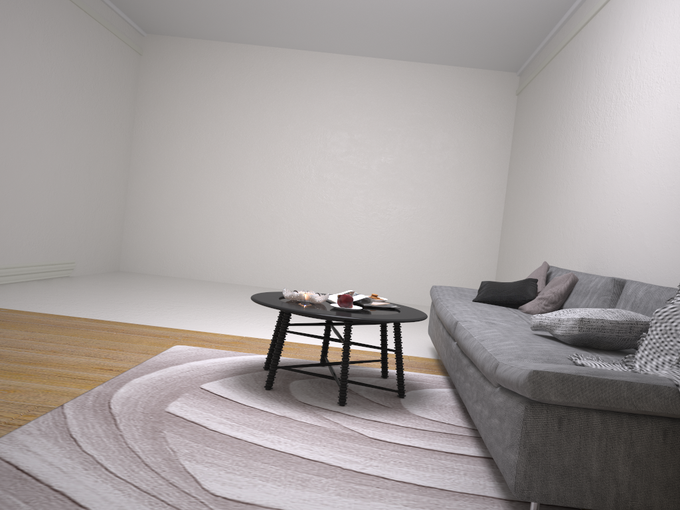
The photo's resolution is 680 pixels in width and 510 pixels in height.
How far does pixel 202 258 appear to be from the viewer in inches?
314

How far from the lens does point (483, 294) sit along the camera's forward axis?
3.98 m

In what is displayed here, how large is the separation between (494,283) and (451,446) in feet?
6.33

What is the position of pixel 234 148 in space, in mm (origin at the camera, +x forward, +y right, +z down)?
(7917, -1743, -1443)

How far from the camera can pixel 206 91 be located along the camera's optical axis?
7.91 metres

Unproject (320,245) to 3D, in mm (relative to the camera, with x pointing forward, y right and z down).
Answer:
(7931, -581, -139)

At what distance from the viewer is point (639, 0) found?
409 cm

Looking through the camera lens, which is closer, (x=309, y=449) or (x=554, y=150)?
(x=309, y=449)

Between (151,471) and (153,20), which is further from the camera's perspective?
(153,20)

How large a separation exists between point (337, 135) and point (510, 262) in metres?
2.83

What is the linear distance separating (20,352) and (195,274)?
4.89m

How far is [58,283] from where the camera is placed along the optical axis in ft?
19.9

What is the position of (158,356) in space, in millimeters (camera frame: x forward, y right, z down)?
(3325, -1159, 573)

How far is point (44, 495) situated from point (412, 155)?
6743 millimetres

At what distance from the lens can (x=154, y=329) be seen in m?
4.15

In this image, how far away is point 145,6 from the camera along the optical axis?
6883mm

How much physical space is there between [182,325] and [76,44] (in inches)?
148

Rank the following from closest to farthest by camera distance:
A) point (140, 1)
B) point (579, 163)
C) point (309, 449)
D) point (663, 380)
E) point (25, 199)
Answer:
point (663, 380)
point (309, 449)
point (579, 163)
point (25, 199)
point (140, 1)

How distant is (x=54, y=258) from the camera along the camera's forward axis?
20.9 feet

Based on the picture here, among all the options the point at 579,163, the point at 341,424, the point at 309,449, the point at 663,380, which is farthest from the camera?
the point at 579,163

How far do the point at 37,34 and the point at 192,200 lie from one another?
9.27 feet

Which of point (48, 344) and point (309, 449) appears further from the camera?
point (48, 344)

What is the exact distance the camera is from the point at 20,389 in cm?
252
